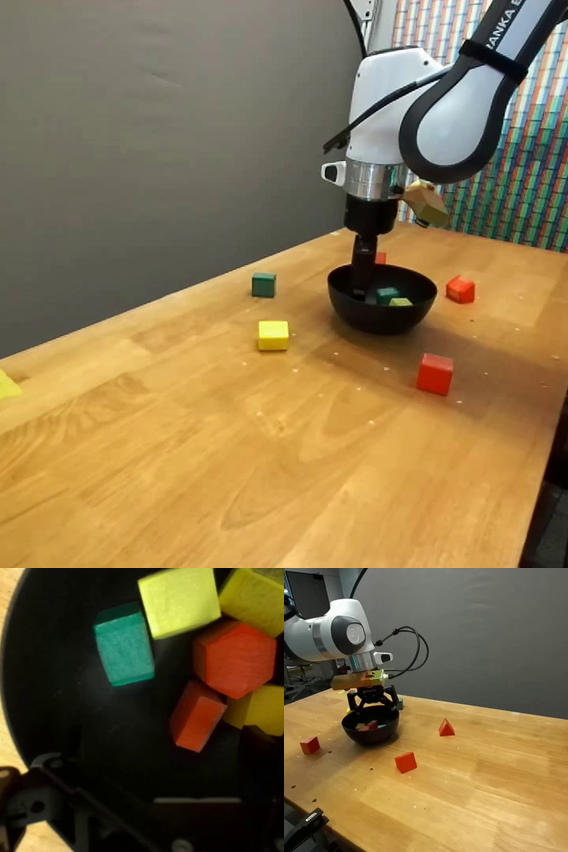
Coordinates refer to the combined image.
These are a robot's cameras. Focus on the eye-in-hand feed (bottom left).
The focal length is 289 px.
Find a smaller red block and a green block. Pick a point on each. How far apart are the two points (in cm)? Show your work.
Smaller red block: pixel (199, 721), depth ≈ 16.5 cm
Green block: pixel (126, 651), depth ≈ 14.6 cm
Offset across the image ≈ 5.6 cm
Depth offset = 16.5 - 14.6 = 1.9 cm
Straight-line distance = sqrt(offset across the image^2 + depth offset^2) = sqrt(5.6^2 + 1.9^2) = 5.9 cm
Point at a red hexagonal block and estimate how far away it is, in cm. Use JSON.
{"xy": [239, 661], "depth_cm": 14.5}
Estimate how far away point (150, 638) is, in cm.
17.4
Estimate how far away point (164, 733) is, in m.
0.195
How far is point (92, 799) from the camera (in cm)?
8.7
